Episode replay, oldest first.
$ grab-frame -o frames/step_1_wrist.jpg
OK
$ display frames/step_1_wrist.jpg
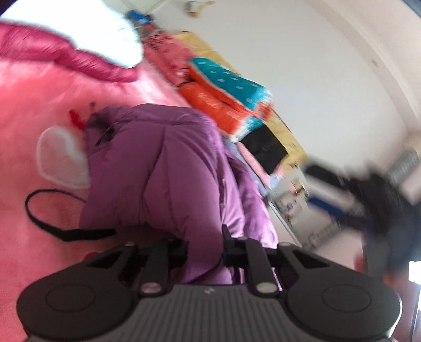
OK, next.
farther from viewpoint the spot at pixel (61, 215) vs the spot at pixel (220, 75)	The spot at pixel (220, 75).
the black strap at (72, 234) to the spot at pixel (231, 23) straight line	8 ft.
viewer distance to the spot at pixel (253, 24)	5 ft.
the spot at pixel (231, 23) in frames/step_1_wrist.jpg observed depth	5 ft.
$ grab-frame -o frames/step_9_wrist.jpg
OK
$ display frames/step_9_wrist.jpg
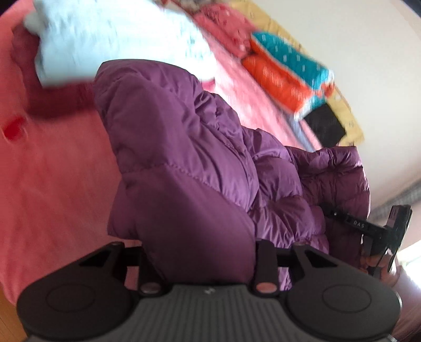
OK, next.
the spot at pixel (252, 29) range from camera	4 ft.
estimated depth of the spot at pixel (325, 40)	4 ft.
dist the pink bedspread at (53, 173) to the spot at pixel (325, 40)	7 ft.
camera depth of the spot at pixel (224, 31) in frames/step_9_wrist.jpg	4 ft.
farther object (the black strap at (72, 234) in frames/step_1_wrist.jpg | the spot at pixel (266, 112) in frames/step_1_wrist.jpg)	The spot at pixel (266, 112) in frames/step_1_wrist.jpg.
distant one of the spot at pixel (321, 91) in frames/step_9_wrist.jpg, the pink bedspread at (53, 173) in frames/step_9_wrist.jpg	The spot at pixel (321, 91) in frames/step_9_wrist.jpg.
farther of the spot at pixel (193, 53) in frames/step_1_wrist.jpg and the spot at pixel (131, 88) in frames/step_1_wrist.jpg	The spot at pixel (193, 53) in frames/step_1_wrist.jpg.
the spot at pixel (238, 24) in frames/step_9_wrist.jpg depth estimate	4 ft.
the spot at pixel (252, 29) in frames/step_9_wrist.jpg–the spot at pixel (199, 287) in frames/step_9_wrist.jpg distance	5 ft.
